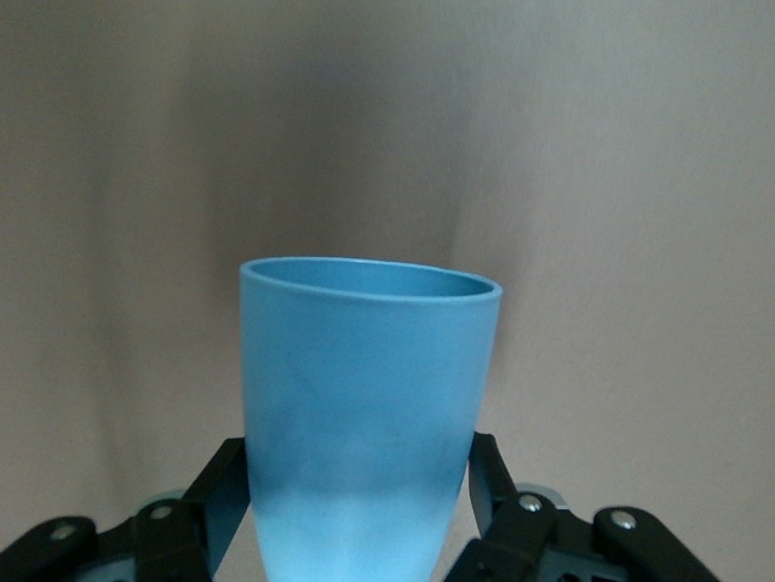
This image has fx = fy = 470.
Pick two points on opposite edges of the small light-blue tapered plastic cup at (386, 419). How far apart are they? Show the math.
Real span ≈ 6.6 cm
Edge pixels: (245, 419), (475, 419)
Apparent span = 475 - 245 = 230 px
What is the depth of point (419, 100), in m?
0.214
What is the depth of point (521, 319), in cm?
21.0
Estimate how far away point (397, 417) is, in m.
0.115
